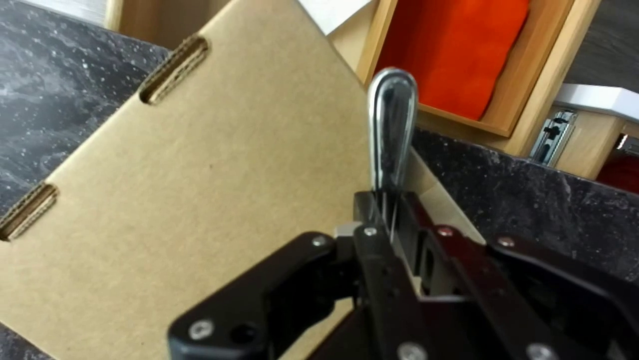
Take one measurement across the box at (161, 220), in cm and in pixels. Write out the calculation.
Physical span ≈ 20.7 cm
Opposite edges: (25, 337), (345, 65)
Apparent span = √((345 − 25)² + (337 − 65)²) = 420 px
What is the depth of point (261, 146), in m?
0.16
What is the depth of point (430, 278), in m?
0.13
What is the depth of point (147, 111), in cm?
15.6
